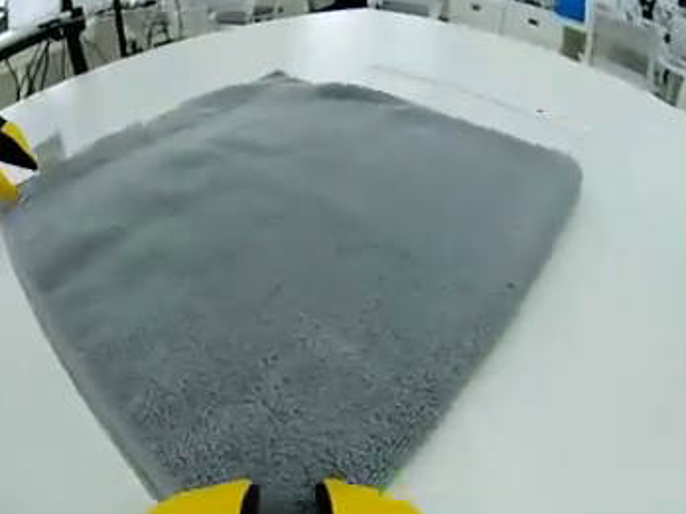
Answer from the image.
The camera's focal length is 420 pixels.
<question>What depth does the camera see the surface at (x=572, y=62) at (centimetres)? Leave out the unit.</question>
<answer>80.6</answer>
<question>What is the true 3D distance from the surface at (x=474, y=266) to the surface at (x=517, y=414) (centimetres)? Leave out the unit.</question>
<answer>8.9</answer>
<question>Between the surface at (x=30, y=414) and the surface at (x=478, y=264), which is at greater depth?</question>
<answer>surface at (x=478, y=264)</answer>
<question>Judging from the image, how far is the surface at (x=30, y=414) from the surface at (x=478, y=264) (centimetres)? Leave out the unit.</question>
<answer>23.8</answer>
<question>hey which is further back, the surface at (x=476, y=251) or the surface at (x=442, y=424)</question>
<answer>surface at (x=476, y=251)</answer>
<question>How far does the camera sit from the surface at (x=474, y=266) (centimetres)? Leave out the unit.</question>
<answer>22.2</answer>
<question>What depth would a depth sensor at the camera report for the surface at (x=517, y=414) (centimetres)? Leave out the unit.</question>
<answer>15.4</answer>
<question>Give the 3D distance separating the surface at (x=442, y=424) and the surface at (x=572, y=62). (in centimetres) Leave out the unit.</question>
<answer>99.1</answer>
